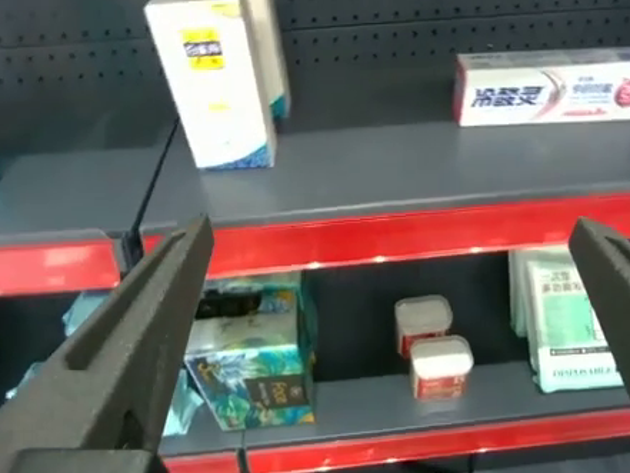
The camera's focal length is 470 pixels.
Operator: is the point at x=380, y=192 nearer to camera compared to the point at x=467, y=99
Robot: yes
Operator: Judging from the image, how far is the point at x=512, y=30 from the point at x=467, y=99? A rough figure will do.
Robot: The distance of the point at x=512, y=30 from the point at x=467, y=99 is about 210 mm.
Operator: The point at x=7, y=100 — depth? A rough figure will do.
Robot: The range from the camera to the point at x=7, y=100 is 613 mm.
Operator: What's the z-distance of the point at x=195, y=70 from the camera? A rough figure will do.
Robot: In this image, the depth of the point at x=195, y=70 is roughly 387 mm.
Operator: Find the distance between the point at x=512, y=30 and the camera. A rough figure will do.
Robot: The point at x=512, y=30 has a depth from the camera of 581 mm.
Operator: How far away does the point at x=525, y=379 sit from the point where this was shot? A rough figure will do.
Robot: Relative to the camera, the point at x=525, y=379 sits at a depth of 684 mm.
